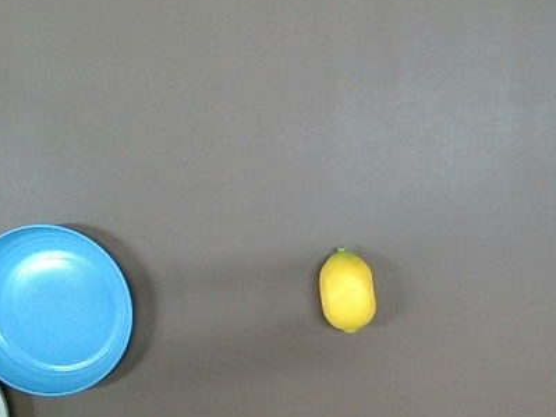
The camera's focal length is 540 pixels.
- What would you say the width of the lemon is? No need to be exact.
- about 55 millimeters
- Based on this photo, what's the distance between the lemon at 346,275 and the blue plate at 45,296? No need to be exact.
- about 359 millimeters
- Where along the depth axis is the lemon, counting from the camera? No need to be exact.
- about 567 millimeters
